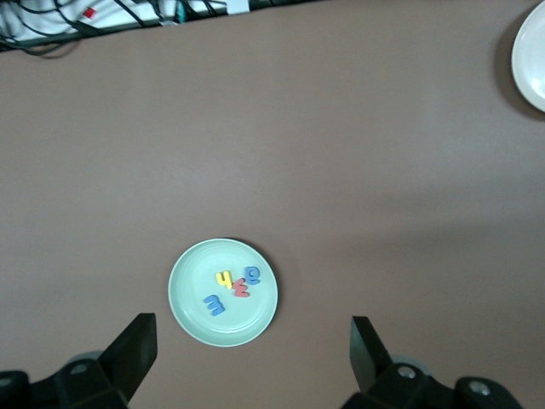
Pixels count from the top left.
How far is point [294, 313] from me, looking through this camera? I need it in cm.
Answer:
About 61.1 centimetres.
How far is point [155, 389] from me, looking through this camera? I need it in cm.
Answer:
About 64.4 centimetres.
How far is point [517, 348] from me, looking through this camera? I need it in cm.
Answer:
About 58.3 centimetres.
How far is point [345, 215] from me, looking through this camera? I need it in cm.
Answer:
About 59.1 centimetres.
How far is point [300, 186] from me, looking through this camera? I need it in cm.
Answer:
About 59.4 centimetres.
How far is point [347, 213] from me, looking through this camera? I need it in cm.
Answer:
About 59.1 centimetres.
